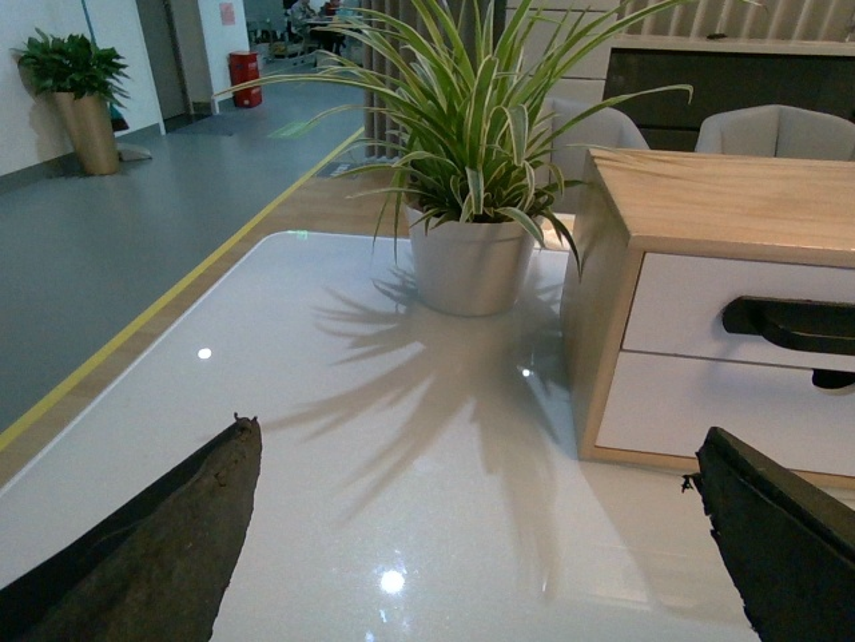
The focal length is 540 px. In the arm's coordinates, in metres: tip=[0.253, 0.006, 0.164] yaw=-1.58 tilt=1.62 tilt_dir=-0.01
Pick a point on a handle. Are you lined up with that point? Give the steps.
Handle: pixel (795, 321)
Spot straight below the gripper: below the picture
Gap right in the picture ≈ 0.235 m
Gap up in the picture ≈ 0.229 m
Picture right, in the arm's axes = (cos(yaw), sin(yaw)) = (cos(-1.58), sin(-1.58)) = (-0.009, -1.000)
Picture up, in the arm's axes = (-sin(yaw), cos(yaw)) = (1.000, -0.009)
Move = gap right × picture right + gap up × picture up = 0.235 × (-0.009, -1.000) + 0.229 × (1.000, -0.009) = (0.227, -0.237) m
Target = tip + move = (0.253, 0.006) + (0.227, -0.237) = (0.480, -0.231) m
Distance to move = √(0.227² + (-0.237)²) = 0.328 m
Lined up (within 0.02 m)? 0.328 ≥ 0.02, so no
